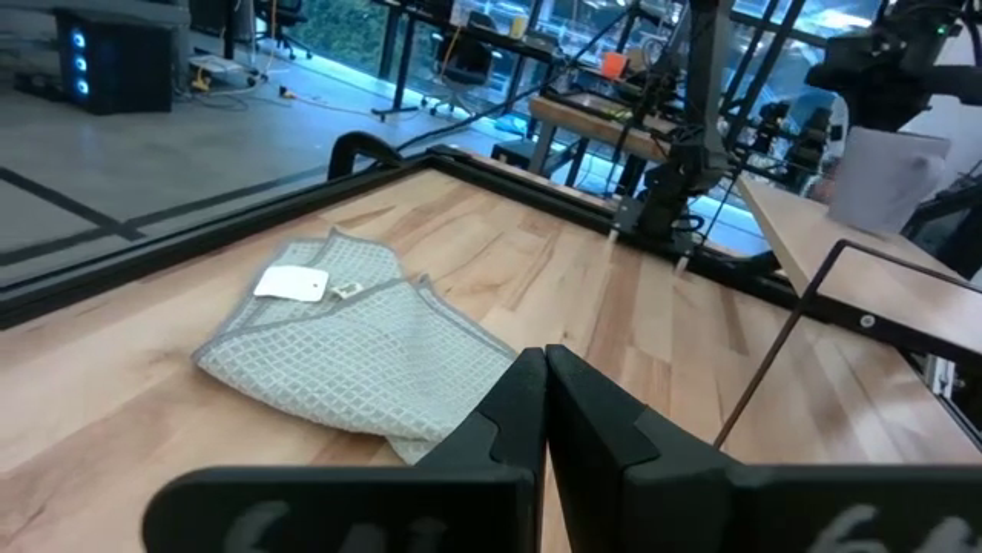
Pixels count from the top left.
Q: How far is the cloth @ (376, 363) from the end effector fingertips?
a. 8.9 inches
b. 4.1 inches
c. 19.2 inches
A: a
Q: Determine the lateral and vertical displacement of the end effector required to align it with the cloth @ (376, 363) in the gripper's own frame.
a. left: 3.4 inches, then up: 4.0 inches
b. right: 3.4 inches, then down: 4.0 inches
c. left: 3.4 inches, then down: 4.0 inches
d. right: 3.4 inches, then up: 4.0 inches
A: c
